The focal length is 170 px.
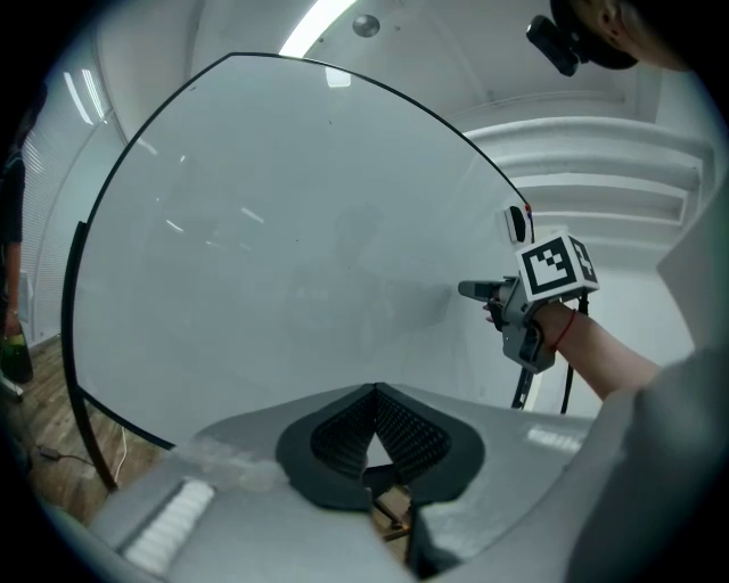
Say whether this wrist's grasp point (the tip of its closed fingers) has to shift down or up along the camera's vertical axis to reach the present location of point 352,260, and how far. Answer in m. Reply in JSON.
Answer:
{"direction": "up", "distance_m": 0.103}

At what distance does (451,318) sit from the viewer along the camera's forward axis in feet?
1.03

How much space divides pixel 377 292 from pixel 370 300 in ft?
0.05

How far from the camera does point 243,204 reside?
0.19m

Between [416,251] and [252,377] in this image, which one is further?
[416,251]

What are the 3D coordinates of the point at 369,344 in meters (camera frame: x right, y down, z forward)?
(0.002, 0.076, 0.252)

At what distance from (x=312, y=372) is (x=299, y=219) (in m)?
0.22

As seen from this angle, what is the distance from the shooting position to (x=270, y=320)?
0.20 meters

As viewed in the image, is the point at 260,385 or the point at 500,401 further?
the point at 500,401

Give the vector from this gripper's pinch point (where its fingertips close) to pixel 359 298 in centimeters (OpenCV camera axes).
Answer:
(-2.1, -4.6, 13.8)

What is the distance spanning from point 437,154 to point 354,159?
0.23 meters

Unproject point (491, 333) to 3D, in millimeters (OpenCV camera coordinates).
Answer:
(304, 97, 367)

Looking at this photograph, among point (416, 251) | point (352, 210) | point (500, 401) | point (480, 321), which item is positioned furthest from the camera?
point (500, 401)

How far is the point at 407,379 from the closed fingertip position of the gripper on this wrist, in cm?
19.8

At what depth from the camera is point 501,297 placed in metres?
0.20

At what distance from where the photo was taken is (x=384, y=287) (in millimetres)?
264

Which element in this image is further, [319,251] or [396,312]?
[396,312]

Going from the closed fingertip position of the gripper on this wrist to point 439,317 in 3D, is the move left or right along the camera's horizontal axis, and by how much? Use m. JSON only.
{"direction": "right", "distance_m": 0.123}

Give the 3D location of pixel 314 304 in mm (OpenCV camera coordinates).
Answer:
(-72, 14, 226)

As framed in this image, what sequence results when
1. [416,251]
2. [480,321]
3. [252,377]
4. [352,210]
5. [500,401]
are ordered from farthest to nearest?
1. [500,401]
2. [480,321]
3. [416,251]
4. [352,210]
5. [252,377]

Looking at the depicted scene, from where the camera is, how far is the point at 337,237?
24.0 centimetres

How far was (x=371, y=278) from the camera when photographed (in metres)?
0.26

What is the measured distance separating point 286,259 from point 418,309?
0.22 meters

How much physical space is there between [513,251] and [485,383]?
39.5cm

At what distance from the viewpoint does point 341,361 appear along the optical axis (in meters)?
0.24

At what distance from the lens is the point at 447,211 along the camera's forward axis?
1.060 feet

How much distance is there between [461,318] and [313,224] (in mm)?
322
